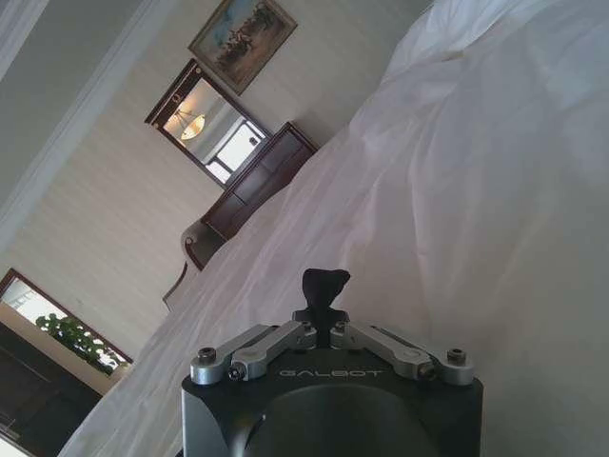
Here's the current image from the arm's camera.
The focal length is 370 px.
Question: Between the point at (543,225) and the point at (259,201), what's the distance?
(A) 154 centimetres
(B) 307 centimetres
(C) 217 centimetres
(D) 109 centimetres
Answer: B

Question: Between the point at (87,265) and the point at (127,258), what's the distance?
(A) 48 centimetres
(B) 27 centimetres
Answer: A

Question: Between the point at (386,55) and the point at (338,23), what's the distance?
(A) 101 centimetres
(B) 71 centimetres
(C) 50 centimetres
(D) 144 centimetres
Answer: C

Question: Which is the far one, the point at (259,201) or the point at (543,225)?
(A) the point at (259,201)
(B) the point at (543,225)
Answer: A

